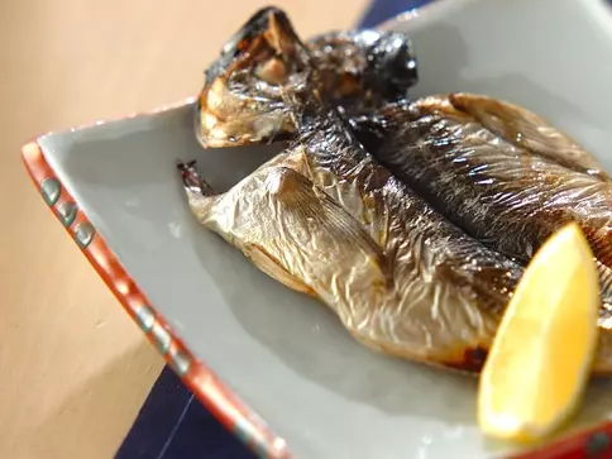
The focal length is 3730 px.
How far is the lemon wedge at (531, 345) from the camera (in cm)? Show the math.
Opposite edges: (575, 223), (494, 438)
Physical span ≈ 6.7 cm
Span in the image = √((575 - 494)² + (438 - 223)²) = 230 px
Distance from the camera = focal length · physical span / span in the image = 3730 · 6.7 / 230 = 108.7 cm
